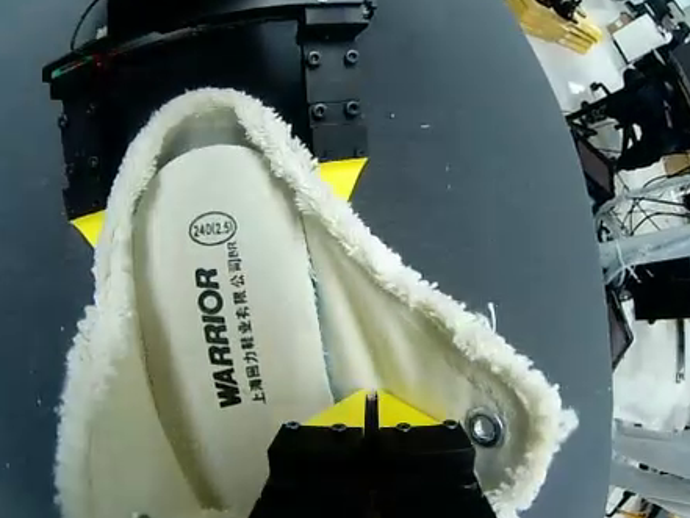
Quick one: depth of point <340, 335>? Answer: 0.109 m.
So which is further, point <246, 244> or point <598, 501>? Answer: Point <598, 501>.
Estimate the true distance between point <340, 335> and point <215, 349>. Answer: 0.045 m.
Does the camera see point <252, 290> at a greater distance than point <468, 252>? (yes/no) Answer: No.
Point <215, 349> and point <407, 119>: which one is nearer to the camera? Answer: Point <215, 349>.
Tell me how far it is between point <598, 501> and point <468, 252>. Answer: 0.299 m.
